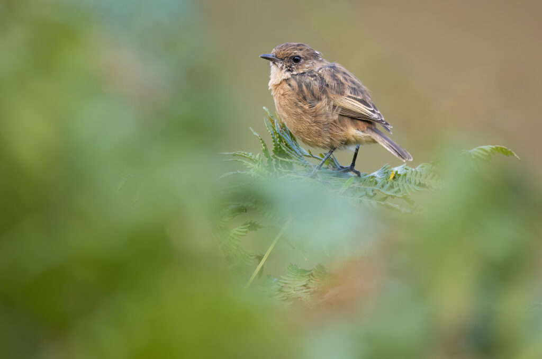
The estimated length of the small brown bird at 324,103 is 117 mm.
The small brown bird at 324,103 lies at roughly 499 mm from the camera.
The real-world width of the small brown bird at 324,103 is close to 54 mm.
